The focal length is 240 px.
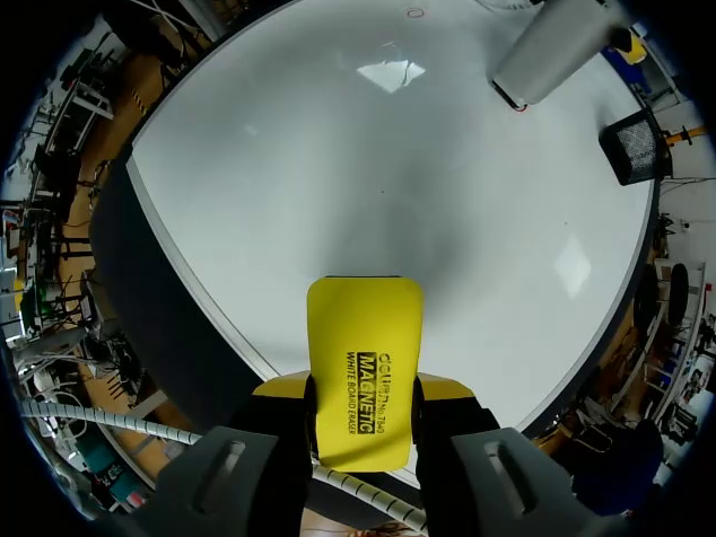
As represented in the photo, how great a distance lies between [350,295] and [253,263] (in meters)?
0.108

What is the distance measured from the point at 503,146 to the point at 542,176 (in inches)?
1.90

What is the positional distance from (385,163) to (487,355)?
176 mm

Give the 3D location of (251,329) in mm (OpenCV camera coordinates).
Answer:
(-88, 50, 177)

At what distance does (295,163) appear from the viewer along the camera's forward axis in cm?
16.8

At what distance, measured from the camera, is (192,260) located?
0.177m

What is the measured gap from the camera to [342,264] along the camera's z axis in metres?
0.170

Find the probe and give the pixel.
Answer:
[551,52]

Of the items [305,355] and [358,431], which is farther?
[305,355]

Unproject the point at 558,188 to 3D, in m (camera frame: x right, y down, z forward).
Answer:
(0.189, -0.077, 0.157)

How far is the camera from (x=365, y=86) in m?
0.161

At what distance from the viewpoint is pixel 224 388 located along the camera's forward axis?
183mm

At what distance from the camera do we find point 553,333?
164 mm

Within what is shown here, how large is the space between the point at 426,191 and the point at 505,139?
3.85 inches

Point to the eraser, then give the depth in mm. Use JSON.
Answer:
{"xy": [364, 370], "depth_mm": 100}

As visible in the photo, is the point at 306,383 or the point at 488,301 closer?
the point at 306,383

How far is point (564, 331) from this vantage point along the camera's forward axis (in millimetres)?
164

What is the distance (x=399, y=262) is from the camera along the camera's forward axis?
0.168 meters
